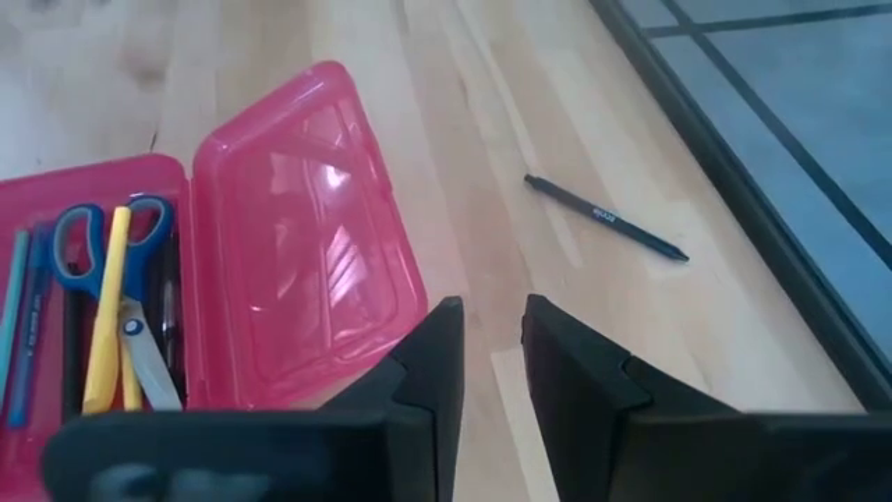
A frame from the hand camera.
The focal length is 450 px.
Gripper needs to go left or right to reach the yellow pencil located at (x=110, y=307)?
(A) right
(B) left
(B) left
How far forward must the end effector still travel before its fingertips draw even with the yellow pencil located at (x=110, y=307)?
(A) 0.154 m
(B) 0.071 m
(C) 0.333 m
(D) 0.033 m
(A) 0.154 m
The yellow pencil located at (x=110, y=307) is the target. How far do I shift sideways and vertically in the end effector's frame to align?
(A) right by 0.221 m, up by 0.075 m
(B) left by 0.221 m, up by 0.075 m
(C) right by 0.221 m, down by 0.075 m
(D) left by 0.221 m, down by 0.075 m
(D) left by 0.221 m, down by 0.075 m
